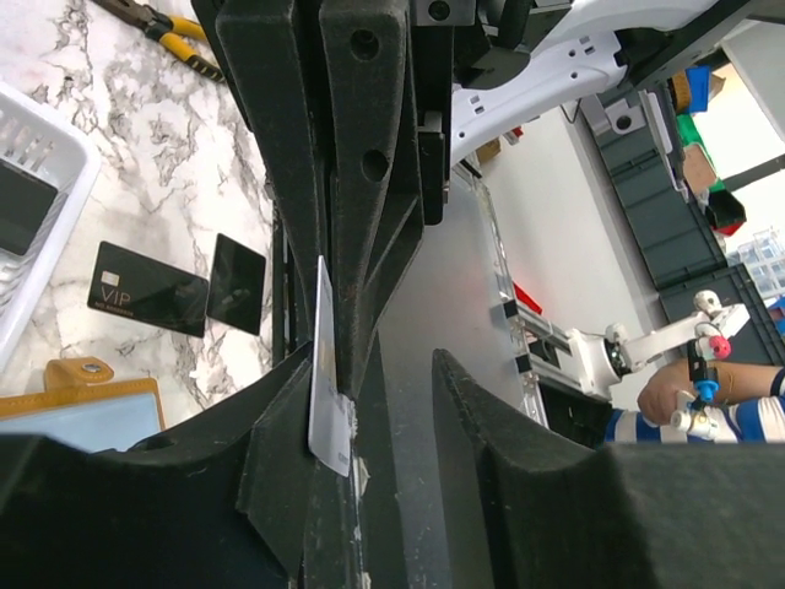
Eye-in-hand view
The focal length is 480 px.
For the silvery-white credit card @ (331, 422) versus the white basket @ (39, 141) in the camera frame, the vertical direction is down.
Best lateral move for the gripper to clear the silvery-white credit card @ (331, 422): right.
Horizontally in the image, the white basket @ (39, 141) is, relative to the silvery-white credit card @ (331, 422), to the left.
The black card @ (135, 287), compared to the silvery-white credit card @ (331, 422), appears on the left side in the image.
